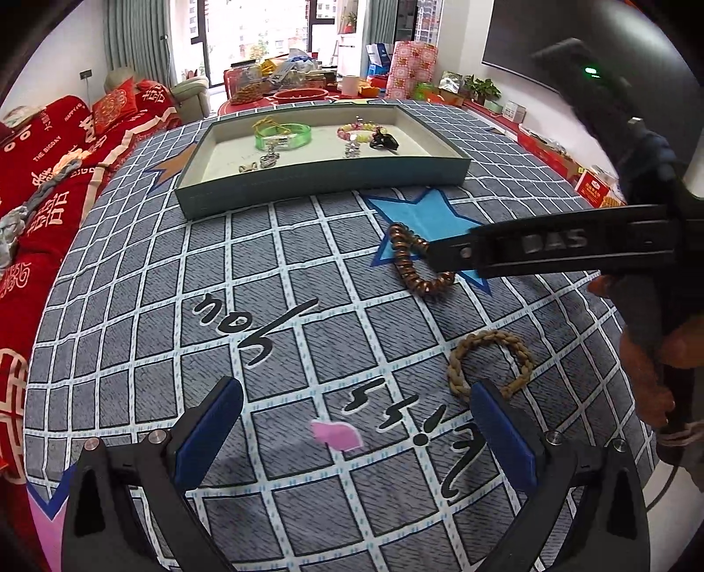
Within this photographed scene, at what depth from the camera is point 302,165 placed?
7.97 inches

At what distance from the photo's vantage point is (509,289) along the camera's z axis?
0.182 metres

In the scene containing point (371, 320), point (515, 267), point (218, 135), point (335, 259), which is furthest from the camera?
point (218, 135)

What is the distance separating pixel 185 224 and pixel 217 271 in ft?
0.258

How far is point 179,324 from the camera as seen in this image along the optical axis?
0.149 meters

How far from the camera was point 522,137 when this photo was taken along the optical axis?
4.031ft

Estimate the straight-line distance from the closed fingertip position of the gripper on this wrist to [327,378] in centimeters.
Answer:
1.7

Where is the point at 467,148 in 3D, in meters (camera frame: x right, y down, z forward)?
(0.174, -0.236, 0.345)

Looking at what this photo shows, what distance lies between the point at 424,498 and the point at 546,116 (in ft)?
7.778

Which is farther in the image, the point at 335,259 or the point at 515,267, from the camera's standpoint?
the point at 335,259

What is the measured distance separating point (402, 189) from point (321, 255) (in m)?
0.118

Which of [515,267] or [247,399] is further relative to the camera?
[247,399]

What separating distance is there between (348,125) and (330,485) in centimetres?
40.5

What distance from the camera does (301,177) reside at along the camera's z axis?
0.211 metres

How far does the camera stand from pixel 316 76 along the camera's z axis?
2.877 ft

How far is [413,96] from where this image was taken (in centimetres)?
204.4

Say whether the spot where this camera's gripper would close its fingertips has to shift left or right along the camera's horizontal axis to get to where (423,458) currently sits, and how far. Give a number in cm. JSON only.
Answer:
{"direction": "right", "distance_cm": 3.4}

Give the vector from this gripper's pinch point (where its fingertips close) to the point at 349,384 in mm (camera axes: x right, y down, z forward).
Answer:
(-3, 9, 7)

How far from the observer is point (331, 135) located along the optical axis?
31.7 cm

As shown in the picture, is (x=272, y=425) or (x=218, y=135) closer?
(x=272, y=425)

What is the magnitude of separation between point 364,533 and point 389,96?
2.864m

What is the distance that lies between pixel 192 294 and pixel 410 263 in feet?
0.494

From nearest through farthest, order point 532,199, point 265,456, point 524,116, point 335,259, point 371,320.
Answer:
1. point 265,456
2. point 371,320
3. point 335,259
4. point 532,199
5. point 524,116

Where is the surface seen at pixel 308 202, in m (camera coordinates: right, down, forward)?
(-0.041, -0.087, 0.225)

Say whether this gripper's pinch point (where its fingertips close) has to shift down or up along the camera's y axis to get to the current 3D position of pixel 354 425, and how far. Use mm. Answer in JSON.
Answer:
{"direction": "down", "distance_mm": 27}

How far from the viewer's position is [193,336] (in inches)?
5.73

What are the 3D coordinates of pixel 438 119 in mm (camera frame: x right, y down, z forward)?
(163, -355, 428)
